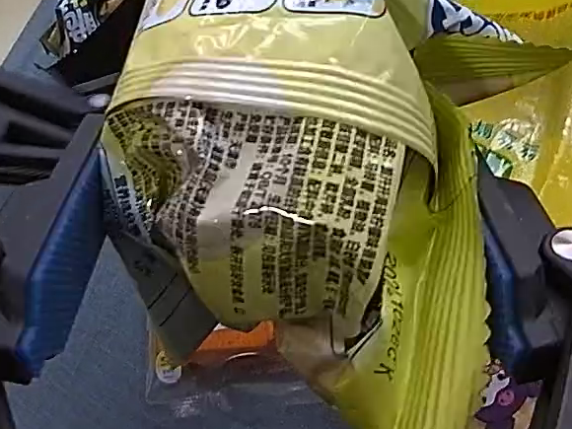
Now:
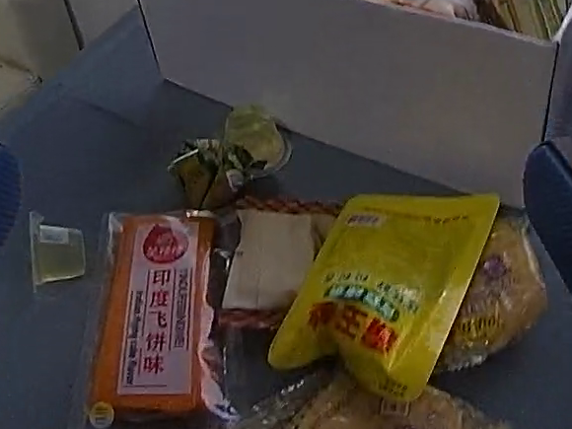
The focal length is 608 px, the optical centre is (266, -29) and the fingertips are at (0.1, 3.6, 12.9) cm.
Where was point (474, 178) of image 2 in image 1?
out of view
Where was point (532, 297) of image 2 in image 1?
out of view
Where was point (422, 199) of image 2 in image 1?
out of view
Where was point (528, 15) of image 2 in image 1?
out of view
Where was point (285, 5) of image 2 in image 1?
out of view
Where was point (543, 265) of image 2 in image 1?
out of view
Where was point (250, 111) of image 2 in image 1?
out of view
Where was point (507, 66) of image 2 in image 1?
out of view
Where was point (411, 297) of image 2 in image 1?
[525, 135]
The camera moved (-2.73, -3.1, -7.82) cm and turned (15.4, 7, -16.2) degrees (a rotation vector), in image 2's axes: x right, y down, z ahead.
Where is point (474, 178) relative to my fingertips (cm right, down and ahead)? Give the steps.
Match in image 1: out of view, so can't triangulate
Estimated depth ≈ 31.1 cm
Right of the camera ≈ 11.6 cm
Down from the camera ≈ 11.5 cm
From the fingertips = (right, down, depth) − fingertips = (11.6, 11.5, 31.1) − (0.1, 3.6, 12.9) = (11.5, 7.9, 18.2) cm
If I closed now, would that point be between the fingertips? no
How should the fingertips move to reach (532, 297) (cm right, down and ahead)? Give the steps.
Match in image 1: out of view, so can't triangulate
Estimated depth ≈ 23.0 cm
Right of the camera ≈ 12.2 cm
Down from the camera ≈ 14.9 cm
From the fingertips = (right, down, depth) − fingertips = (12.2, 14.9, 23.0) − (0.1, 3.6, 12.9) = (12.1, 11.3, 10.1) cm
If I closed now, would that point be between the fingertips? no
